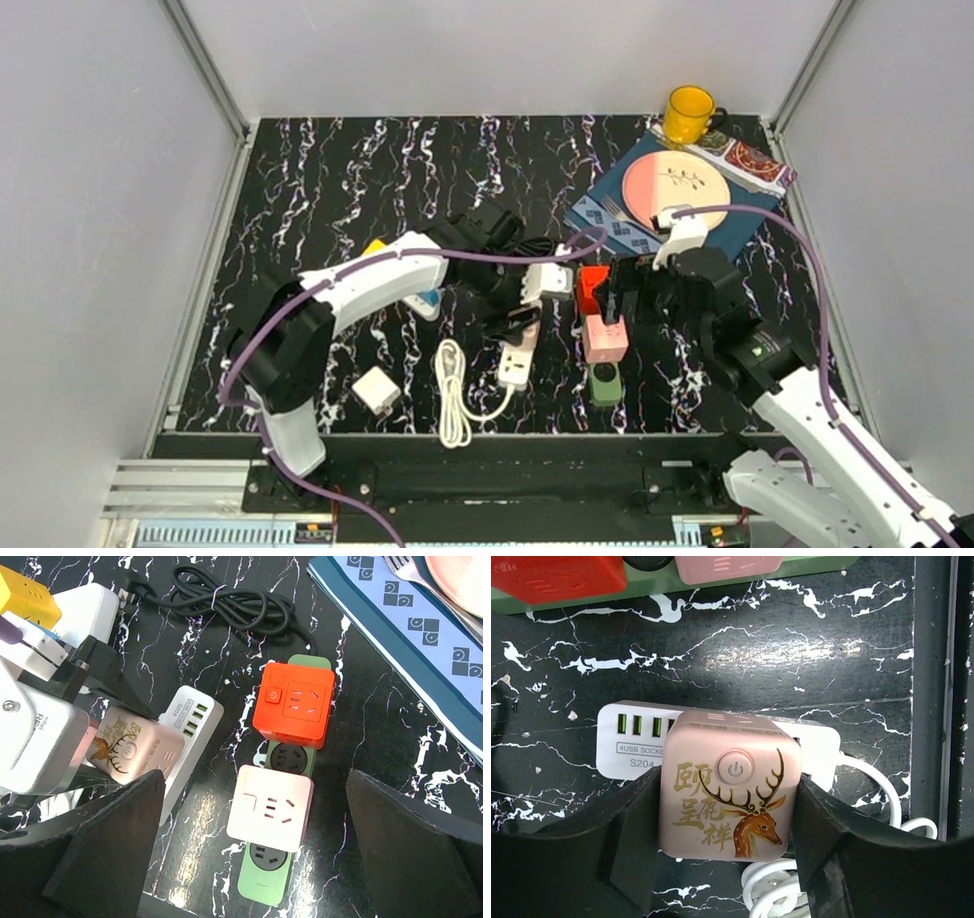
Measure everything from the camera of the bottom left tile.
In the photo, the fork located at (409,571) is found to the right of the gripper.
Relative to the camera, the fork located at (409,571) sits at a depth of 34 centimeters.
